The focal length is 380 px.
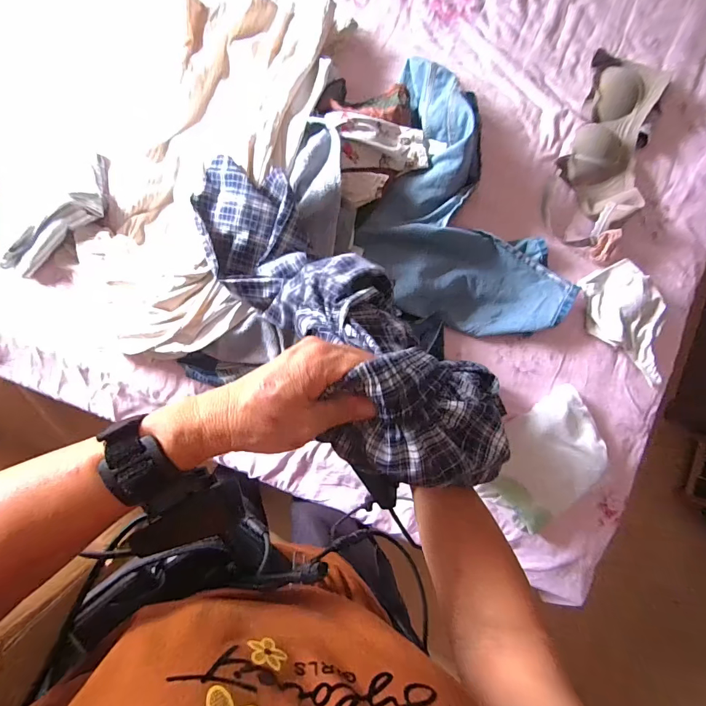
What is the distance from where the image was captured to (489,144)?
2.655ft

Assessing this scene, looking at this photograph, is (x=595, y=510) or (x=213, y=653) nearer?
(x=213, y=653)

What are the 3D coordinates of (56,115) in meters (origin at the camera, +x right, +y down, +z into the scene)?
(-0.538, -0.430, 0.687)

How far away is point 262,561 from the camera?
0.336m

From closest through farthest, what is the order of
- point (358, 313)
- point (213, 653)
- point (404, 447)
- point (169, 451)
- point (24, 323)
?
1. point (213, 653)
2. point (169, 451)
3. point (404, 447)
4. point (358, 313)
5. point (24, 323)

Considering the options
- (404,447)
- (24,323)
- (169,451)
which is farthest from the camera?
(24,323)

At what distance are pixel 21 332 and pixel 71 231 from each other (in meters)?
0.207

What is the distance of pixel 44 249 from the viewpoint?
0.636 m

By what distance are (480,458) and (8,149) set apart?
0.913 meters

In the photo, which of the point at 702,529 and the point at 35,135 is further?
the point at 702,529

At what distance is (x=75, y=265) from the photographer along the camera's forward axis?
25.62 inches

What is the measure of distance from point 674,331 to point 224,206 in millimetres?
931

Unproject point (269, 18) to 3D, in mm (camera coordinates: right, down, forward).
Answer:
(-163, -650, 735)

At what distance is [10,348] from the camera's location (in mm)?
682

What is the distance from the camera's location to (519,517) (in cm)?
70.8

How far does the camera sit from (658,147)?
81.5cm

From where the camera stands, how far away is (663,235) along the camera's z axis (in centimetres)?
79.3

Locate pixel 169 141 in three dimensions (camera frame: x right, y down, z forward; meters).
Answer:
(-0.334, -0.385, 0.688)

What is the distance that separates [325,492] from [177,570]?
41.6 centimetres

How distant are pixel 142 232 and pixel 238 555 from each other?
1.873 ft

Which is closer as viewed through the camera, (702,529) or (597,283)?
(597,283)

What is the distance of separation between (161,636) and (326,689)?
92 millimetres

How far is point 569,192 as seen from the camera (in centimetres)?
77.8
